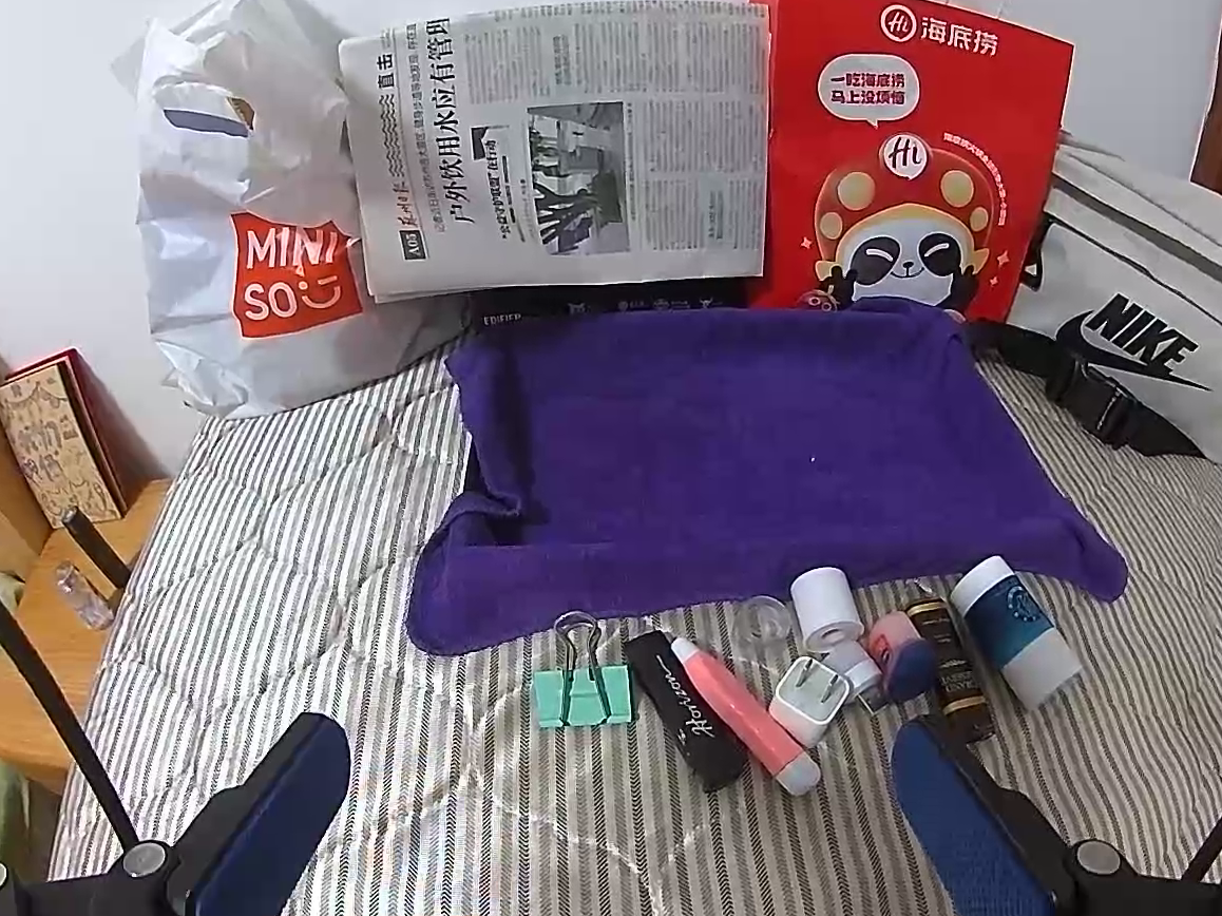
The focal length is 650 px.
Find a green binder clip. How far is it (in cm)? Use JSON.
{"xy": [600, 693], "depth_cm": 27.6}
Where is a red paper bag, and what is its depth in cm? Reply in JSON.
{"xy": [911, 117], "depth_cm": 34.2}
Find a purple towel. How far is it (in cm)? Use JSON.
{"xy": [660, 460], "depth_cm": 37.8}
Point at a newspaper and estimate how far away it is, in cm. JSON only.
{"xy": [548, 146], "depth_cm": 35.7}
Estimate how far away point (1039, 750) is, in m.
0.252
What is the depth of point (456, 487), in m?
0.380
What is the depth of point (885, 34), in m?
0.296
